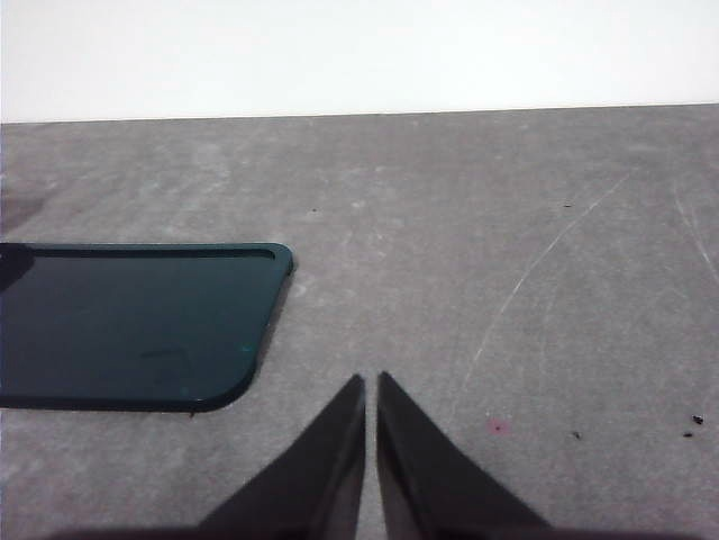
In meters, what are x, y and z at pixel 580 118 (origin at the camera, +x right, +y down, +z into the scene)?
(0.263, -0.186, 0.633)

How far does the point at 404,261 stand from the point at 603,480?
0.658 feet

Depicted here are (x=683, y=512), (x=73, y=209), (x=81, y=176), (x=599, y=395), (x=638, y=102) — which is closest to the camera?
(x=683, y=512)

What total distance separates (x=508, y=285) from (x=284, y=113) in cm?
46.0

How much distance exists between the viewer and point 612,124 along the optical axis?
2.006ft

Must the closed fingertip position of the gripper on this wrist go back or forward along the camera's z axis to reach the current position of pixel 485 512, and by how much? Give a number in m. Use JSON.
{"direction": "back", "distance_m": 0.055}

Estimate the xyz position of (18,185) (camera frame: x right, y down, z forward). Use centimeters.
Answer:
(-36.9, -8.8, 53.6)

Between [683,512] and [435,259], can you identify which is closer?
[683,512]

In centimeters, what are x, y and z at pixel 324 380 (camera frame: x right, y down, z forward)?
(-2.5, 6.3, 28.2)

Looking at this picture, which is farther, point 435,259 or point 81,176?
point 81,176

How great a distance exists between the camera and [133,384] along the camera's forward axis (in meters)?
0.282

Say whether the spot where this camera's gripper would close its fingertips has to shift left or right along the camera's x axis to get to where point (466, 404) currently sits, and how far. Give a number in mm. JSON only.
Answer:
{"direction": "right", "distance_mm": 50}

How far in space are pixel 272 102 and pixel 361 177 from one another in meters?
0.247

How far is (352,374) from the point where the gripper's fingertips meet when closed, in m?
0.165

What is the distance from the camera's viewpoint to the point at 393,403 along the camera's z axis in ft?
0.340

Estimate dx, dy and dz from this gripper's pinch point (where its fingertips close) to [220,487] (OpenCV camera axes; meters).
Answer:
(-0.068, 0.069, 0.107)

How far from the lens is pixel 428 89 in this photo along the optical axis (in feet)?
2.176

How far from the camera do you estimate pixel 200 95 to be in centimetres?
68.7

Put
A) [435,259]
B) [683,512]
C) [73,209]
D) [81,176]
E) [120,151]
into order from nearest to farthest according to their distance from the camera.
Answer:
[683,512]
[435,259]
[73,209]
[81,176]
[120,151]

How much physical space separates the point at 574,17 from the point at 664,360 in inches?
19.07

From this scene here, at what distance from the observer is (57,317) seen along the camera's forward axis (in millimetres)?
337

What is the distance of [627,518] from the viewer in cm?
20.9

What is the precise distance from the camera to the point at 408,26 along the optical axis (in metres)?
0.624

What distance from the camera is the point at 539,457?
235mm

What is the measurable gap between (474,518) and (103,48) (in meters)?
0.764

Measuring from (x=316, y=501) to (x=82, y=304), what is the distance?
0.334 metres

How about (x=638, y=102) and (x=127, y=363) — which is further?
(x=638, y=102)
